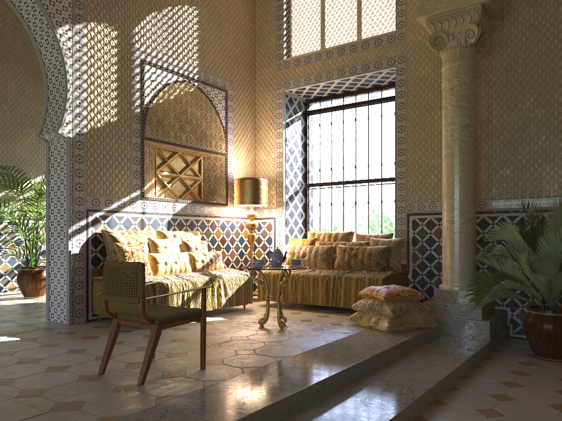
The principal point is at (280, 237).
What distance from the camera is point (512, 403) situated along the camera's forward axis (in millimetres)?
5314

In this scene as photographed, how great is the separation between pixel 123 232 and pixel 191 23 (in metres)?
4.82

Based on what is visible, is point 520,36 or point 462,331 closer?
point 462,331

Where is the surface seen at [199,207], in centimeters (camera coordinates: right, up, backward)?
(-176, 65, -1052)

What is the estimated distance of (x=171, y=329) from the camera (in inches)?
303

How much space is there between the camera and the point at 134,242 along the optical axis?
28.0ft

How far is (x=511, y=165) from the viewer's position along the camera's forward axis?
28.8 feet

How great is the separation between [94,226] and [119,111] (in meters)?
2.18

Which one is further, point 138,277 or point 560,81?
point 560,81

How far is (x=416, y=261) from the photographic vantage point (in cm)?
977

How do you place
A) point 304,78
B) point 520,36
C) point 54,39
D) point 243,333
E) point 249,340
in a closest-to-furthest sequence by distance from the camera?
point 249,340, point 243,333, point 54,39, point 520,36, point 304,78

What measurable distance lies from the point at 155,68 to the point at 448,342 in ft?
24.1

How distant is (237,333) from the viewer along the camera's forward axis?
7337 millimetres

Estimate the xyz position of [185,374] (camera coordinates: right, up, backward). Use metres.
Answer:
(-1.01, -1.45, -5.17)

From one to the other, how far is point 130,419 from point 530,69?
8.56 m

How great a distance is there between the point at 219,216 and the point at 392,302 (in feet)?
16.1

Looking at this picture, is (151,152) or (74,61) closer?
(74,61)

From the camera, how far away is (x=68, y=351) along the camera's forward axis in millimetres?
6175

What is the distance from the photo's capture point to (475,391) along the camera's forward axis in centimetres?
574

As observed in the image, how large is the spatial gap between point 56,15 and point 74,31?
34 cm

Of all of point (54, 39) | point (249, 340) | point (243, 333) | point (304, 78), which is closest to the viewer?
point (249, 340)

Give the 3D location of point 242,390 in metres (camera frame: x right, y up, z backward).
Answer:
(-0.36, -1.45, -4.63)

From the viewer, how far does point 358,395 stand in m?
5.04
